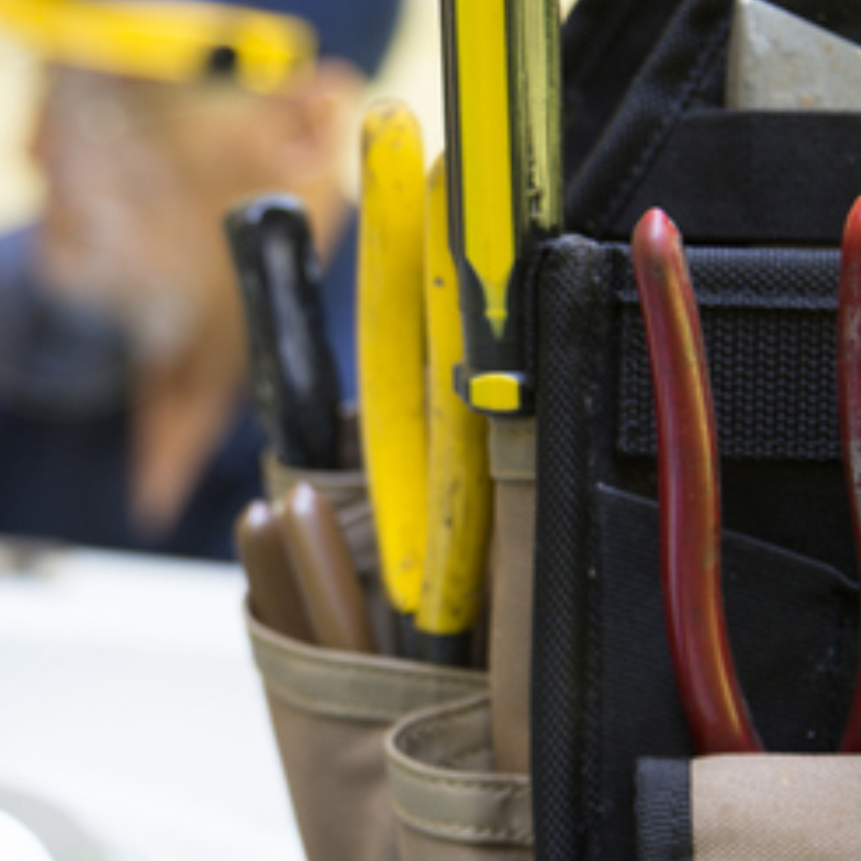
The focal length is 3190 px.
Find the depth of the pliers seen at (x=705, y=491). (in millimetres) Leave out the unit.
659
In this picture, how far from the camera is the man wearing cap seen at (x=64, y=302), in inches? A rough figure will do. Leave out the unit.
68
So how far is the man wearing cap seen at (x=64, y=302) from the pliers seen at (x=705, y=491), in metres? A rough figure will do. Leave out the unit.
1.08
